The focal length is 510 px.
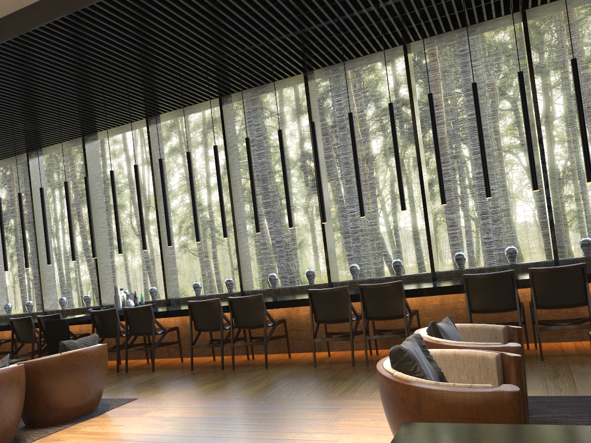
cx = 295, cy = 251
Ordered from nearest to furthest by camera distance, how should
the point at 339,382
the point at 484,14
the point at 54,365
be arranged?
1. the point at 54,365
2. the point at 339,382
3. the point at 484,14

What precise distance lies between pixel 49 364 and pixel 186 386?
1.44 metres

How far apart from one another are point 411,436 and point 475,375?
1.05 m

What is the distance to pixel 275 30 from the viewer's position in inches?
262

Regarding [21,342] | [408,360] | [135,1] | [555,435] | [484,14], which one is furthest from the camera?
[21,342]

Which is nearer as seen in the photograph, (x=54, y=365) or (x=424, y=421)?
(x=424, y=421)

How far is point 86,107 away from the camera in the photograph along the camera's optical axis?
8.03m

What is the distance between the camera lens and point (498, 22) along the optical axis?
657 centimetres

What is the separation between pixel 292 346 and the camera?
21.2 feet

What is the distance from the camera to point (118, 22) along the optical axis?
5550mm

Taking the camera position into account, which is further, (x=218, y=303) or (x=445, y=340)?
(x=218, y=303)

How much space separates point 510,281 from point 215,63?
4723 mm

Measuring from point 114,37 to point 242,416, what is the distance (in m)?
4.59

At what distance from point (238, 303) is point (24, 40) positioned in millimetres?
3774

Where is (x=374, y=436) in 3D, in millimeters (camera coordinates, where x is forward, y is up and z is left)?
(3101, -1125, -482)

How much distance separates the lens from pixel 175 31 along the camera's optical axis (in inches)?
235

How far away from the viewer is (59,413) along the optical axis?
167 inches

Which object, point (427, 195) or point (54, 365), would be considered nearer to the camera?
point (54, 365)

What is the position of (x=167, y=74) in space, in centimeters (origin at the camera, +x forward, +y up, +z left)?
(712, 248, 178)

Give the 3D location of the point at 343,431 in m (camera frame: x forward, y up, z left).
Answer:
(3.27, -1.15, -0.31)

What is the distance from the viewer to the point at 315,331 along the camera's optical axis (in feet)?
18.3

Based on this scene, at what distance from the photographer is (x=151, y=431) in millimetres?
3776

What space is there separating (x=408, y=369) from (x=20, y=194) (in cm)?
823
